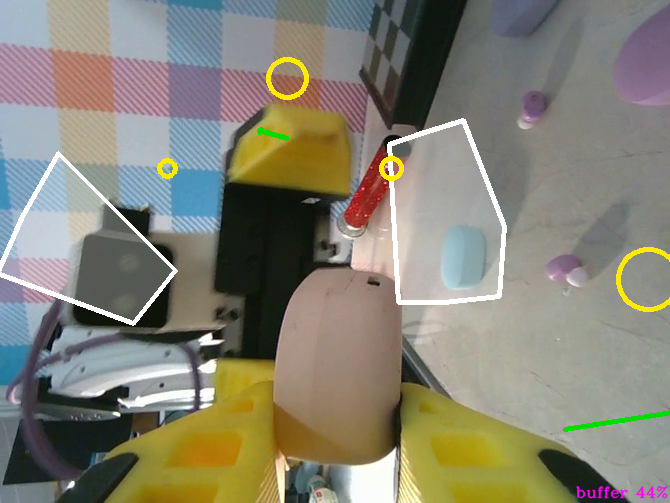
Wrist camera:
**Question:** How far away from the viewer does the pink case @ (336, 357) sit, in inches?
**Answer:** 3.4 inches

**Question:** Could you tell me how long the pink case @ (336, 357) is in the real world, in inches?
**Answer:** 1.7 inches

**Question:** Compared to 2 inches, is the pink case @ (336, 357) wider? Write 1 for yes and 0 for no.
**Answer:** 0

